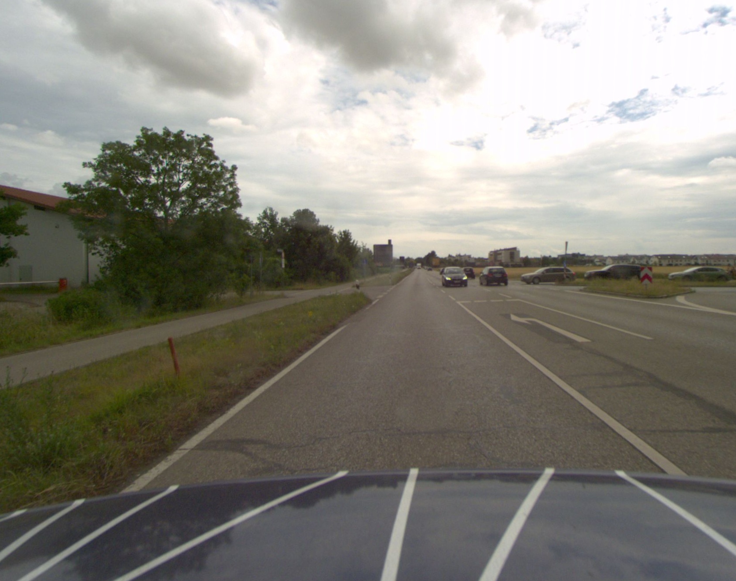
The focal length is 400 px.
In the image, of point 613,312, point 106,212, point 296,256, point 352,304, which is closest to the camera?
point 613,312

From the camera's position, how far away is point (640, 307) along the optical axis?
44.1 feet

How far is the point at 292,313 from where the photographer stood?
1592 cm

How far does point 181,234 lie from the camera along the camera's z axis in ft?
72.9

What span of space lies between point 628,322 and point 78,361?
13336mm

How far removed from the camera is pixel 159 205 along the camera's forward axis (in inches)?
784

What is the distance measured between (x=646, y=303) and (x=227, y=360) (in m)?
15.2

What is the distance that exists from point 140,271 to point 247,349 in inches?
417

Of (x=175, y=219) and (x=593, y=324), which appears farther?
(x=175, y=219)

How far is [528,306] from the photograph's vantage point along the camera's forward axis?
619 inches

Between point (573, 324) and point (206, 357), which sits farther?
point (573, 324)

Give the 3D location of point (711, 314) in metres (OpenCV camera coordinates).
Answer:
(10.41, 0.75, 10.97)

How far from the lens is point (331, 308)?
15.8 metres

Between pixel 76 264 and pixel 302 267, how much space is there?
1843cm

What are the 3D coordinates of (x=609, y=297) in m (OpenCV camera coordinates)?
(11.58, 0.34, 17.82)

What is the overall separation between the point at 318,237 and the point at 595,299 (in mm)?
31589

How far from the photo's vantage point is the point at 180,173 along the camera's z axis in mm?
19353

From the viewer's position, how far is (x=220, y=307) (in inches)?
775

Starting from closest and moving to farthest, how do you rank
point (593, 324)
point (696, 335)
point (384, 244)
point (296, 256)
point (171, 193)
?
point (696, 335) < point (593, 324) < point (171, 193) < point (296, 256) < point (384, 244)

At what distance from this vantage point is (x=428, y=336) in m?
9.75

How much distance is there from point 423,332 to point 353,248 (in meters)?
58.0

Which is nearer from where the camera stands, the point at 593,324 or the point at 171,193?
the point at 593,324

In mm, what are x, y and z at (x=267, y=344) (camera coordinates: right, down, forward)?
(-2098, 1149, 9150)
